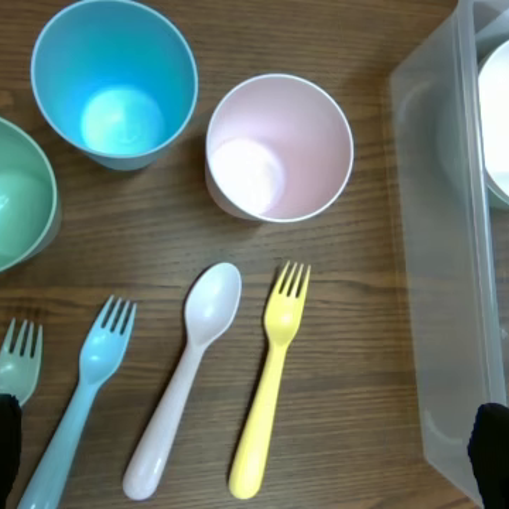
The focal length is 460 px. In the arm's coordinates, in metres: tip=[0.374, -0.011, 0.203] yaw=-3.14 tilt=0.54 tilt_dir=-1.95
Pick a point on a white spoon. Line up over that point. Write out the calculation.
White spoon: at (211, 306)
Spot straight below the gripper: (176, 318)
Gap right in the image ≈ 0.021 m
Gap up in the image ≈ 0.009 m
Image right, in the arm's axes = (cos(yaw), sin(yaw)) = (cos(-3.14), sin(-3.14)) = (-1.000, -0.002)
Image up, in the arm's axes = (-sin(yaw), cos(yaw)) = (0.002, -1.000)
Move = gap right × image right + gap up × image up = 0.021 × (-1.000, -0.002) + 0.009 × (0.002, -1.000) = (-0.021, -0.009) m
Target = tip + move = (0.374, -0.011) + (-0.021, -0.009) = (0.353, -0.020) m
Distance to move = √((-0.021)² + (-0.009)²) = 0.023 m
Lined up to begin with (within 0.02 m)? 0.023 ≥ 0.02, so no
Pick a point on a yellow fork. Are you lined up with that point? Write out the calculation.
Yellow fork: at (290, 290)
Spot straight below the gripper: (176, 318)
Gap right in the image ≈ 0.077 m
Gap up in the image ≈ 0.019 m
Image right, in the arm's axes = (cos(yaw), sin(yaw)) = (cos(-3.14), sin(-3.14)) = (-1.000, -0.002)
Image up, in the arm's axes = (-sin(yaw), cos(yaw)) = (0.002, -1.000)
Move = gap right × image right + gap up × image up = 0.077 × (-1.000, -0.002) + 0.019 × (0.002, -1.000) = (-0.077, -0.019) m
Target = tip + move = (0.374, -0.011) + (-0.077, -0.019) = (0.297, -0.030) m
Distance to move = √((-0.077)² + (-0.019)²) = 0.079 m
Lined up (within 0.02 m)? 0.079 ≥ 0.02, so no
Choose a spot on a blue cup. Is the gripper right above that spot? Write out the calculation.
Blue cup: at (113, 68)
Spot straight below the gripper: (176, 318)
Gap right in the image ≈ -0.042 m
Gap up in the image ≈ 0.149 m
Image right, in the arm's axes = (cos(yaw), sin(yaw)) = (cos(-3.14), sin(-3.14)) = (-1.000, -0.002)
Image up, in the arm's axes = (-sin(yaw), cos(yaw)) = (0.002, -1.000)
Move = gap right × image right + gap up × image up = -0.042 × (-1.000, -0.002) + 0.149 × (0.002, -1.000) = (0.042, -0.149) m
Target = tip + move = (0.374, -0.011) + (0.042, -0.149) = (0.416, -0.160) m
Distance to move = √(0.042² + (-0.149)²) = 0.155 m
Lined up (within 0.02 m)? 0.155 ≥ 0.02, so no
